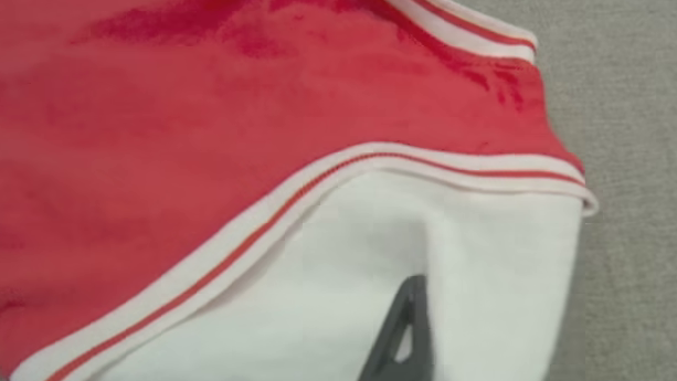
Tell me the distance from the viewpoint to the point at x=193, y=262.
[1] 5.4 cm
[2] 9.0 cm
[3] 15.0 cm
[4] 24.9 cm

[3] 15.0 cm

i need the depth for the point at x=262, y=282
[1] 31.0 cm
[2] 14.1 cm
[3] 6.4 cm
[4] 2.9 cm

[2] 14.1 cm

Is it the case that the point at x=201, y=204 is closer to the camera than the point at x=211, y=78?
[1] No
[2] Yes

[2] Yes

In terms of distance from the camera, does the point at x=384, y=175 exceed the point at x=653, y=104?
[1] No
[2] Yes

[1] No

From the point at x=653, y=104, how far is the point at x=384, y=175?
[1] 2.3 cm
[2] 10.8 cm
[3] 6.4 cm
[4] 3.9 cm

[2] 10.8 cm

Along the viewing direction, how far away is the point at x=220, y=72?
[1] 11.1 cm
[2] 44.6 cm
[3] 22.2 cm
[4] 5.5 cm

[3] 22.2 cm

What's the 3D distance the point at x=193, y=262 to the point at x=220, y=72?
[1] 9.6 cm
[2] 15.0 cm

[1] 9.6 cm

